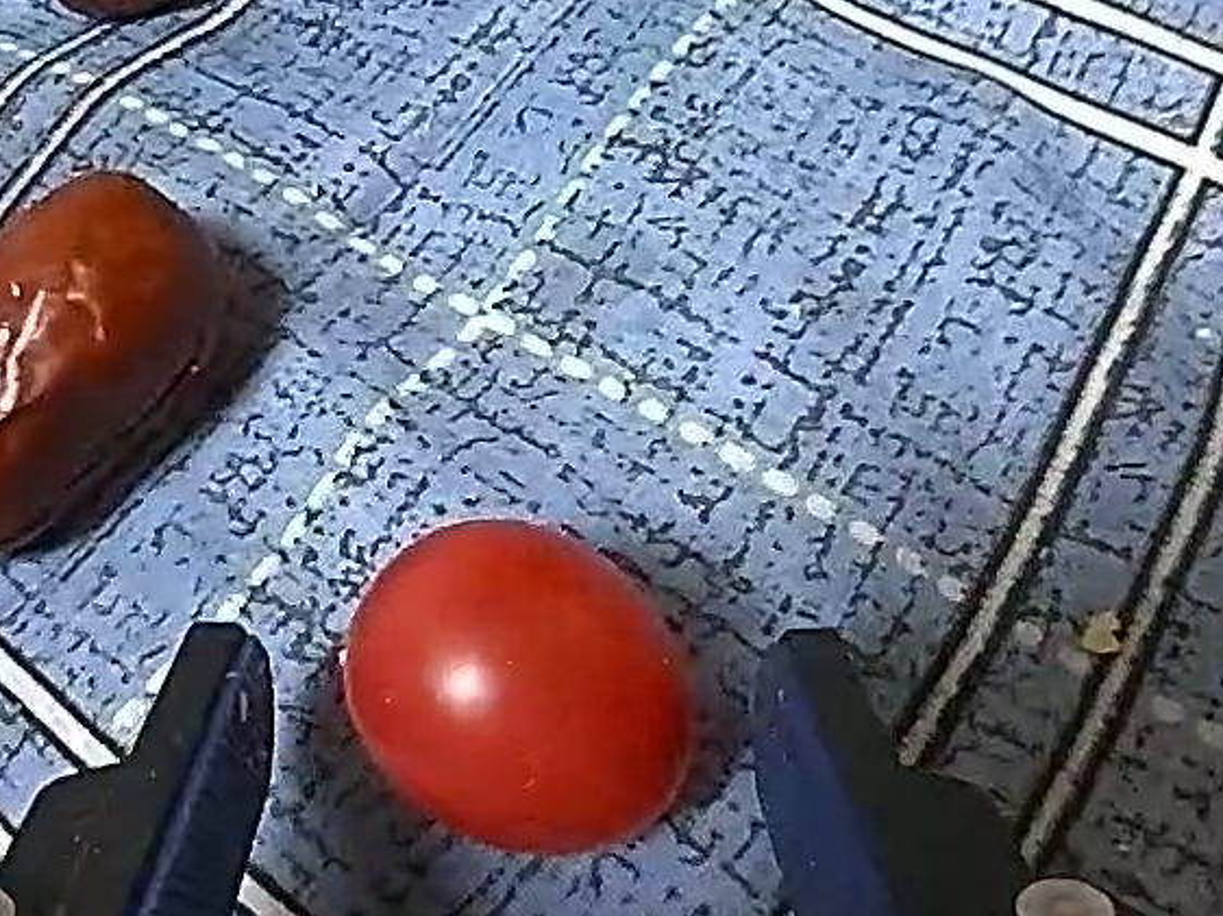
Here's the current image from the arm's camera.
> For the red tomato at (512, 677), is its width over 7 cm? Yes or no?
No.
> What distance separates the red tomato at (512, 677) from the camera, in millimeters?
109 mm from the camera.
